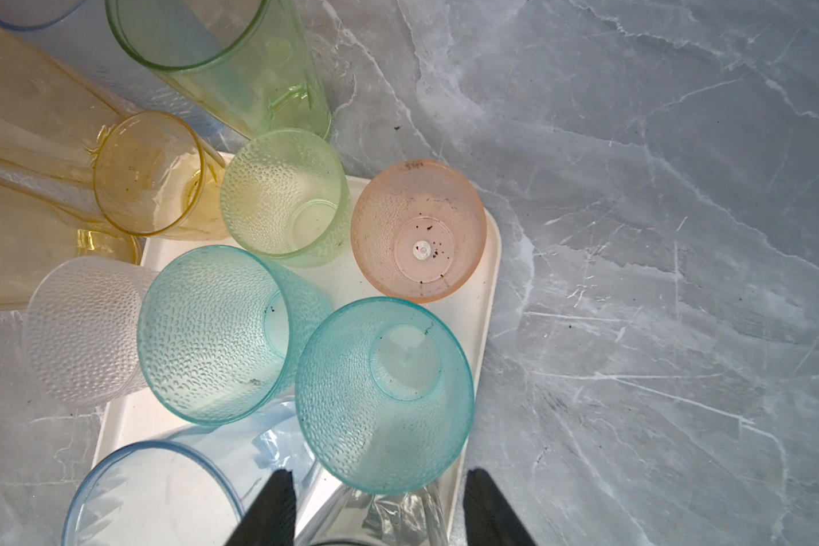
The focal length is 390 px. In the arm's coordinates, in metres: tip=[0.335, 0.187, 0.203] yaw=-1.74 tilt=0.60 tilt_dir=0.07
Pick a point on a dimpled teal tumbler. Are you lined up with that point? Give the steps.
Dimpled teal tumbler: at (385, 393)
Going straight down, the gripper lands at: (408, 414)
Offset right in the picture ≈ -0.011 m
Offset up in the picture ≈ 0.008 m
Picture right, in the arm's axes = (cos(yaw), sin(yaw)) = (cos(-1.74), sin(-1.74)) = (-0.168, -0.986)
Picture up, in the arm's axes = (-sin(yaw), cos(yaw)) = (0.986, -0.168)
Move = offset right × picture right + offset up × picture up = -0.011 × (-0.168, -0.986) + 0.008 × (0.986, -0.168) = (0.010, 0.010) m
Goal = tip + move = (0.335, 0.187) + (0.010, 0.010) = (0.345, 0.197) m
Length of the move = √(0.010² + 0.010²) = 0.014 m
Lined up (within 0.02 m)? 0.014 < 0.02, so yes
